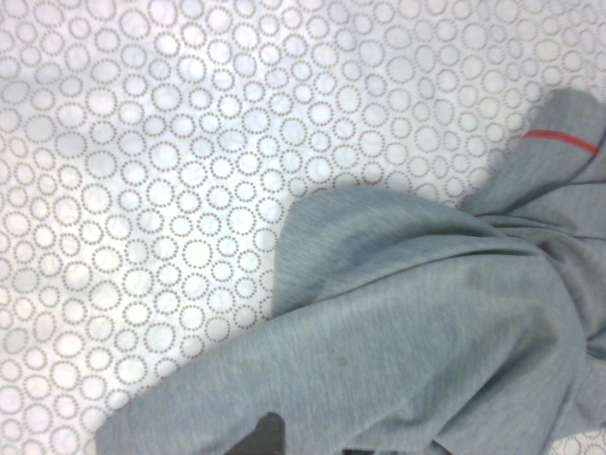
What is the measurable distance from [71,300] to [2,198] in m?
0.069

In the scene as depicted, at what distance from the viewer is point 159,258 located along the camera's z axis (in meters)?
0.336

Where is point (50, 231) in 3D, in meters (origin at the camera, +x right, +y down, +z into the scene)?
(-0.144, 0.006, 0.329)

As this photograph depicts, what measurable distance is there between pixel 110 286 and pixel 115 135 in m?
0.088

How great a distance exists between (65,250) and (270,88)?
0.151m

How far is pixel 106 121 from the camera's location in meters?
0.335

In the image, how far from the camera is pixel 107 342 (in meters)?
0.332

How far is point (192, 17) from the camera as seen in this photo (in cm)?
34.3

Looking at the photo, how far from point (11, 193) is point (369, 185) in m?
0.207

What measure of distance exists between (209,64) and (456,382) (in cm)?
22.9

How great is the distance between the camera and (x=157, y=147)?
0.338m

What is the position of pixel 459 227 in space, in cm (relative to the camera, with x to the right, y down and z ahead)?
(9.0, 0.3, 33.5)

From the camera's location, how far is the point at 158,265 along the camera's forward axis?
0.336 meters

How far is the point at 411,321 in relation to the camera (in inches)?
12.40

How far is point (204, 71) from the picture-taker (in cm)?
34.2

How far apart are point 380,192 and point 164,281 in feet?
0.448

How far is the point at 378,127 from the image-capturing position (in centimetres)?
35.4

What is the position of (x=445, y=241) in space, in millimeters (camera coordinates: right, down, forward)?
(78, 11, 319)
